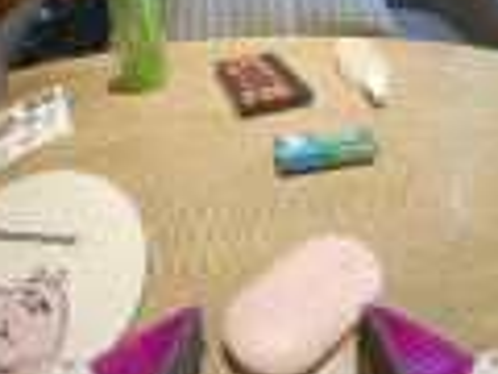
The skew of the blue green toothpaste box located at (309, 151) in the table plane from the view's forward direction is 87°.
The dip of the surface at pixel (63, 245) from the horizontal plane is 0°.
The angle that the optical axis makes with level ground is 43°.
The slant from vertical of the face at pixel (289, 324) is 84°.
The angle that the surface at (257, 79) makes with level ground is 1°.
